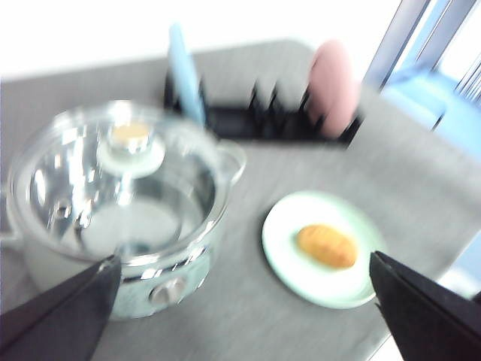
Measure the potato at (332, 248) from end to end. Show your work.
True size: about 9.2 cm
Endpoints: (301, 229), (355, 262)
Apparent size = sqrt((355 - 301)^2 + (262 - 229)^2) = 63 px
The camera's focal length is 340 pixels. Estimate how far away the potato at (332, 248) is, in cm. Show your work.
Depth = focal length * true size / apparent size = 340 * 9.2 / 63 = 49.7 cm
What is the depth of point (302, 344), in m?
0.449
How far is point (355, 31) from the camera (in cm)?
149.7
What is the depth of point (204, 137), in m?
0.481
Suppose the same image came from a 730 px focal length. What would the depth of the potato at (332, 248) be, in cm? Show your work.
Depth = focal length * true size / apparent size = 730 * 9.2 / 63 = 106.6 cm
